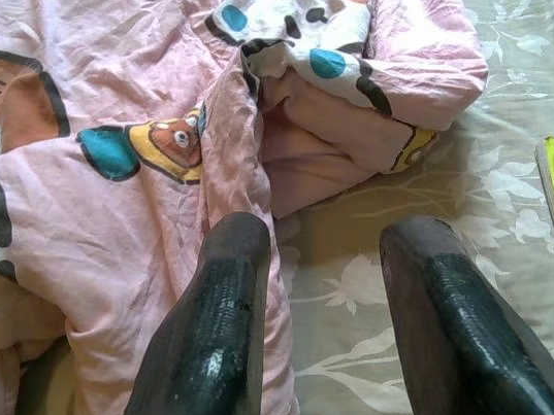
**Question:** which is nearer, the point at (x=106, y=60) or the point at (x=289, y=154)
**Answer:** point at (x=289, y=154)

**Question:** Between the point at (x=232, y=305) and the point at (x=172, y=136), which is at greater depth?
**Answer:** point at (x=172, y=136)

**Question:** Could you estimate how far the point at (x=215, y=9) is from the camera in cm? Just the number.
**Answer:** 42.8

